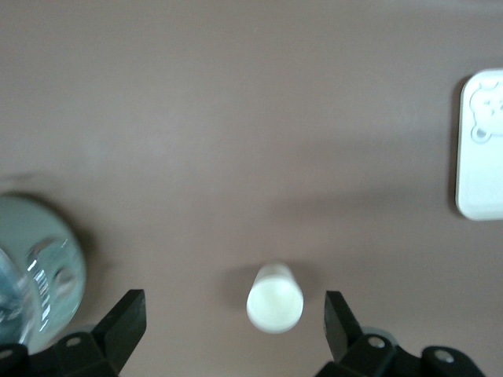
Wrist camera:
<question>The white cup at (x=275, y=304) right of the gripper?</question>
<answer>Yes.</answer>
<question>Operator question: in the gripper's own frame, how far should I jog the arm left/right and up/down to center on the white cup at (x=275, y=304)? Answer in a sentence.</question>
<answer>In gripper coordinates, pointing the fingers straight at the white cup at (x=275, y=304) calls for a shift of 4.0 centimetres right and 11.6 centimetres down.</answer>
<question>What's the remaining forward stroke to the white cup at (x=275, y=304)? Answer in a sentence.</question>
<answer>Along the tool axis, the white cup at (x=275, y=304) sits beyond the tool tip by 24.8 centimetres.</answer>
